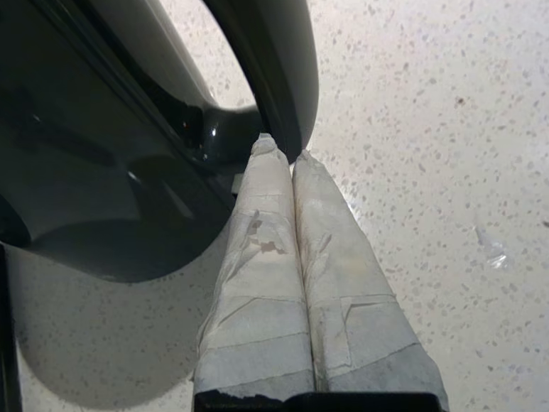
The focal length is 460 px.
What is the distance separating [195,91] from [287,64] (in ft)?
0.253

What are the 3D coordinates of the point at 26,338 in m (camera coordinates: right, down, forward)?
(-0.153, 0.082, 0.274)

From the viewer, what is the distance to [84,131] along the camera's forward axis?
14.3 centimetres

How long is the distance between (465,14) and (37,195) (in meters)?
0.272

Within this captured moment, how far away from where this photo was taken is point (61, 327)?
27.3 cm

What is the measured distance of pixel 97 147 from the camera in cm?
15.2

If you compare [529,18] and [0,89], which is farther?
[529,18]

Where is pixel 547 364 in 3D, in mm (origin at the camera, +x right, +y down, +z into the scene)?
(131, 76, 224)

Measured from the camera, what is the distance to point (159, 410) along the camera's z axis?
247mm

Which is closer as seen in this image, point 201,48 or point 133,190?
point 133,190

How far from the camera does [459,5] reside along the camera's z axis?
29.6 cm

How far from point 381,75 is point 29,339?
0.273m

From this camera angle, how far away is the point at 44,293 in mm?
282

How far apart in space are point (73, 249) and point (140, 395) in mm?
100

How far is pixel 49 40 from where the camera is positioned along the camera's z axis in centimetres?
11.5

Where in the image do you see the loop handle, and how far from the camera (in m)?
(263, 50), 0.111 m

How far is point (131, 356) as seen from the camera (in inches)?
10.22

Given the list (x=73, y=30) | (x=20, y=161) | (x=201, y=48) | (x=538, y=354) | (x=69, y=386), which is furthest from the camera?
(x=201, y=48)
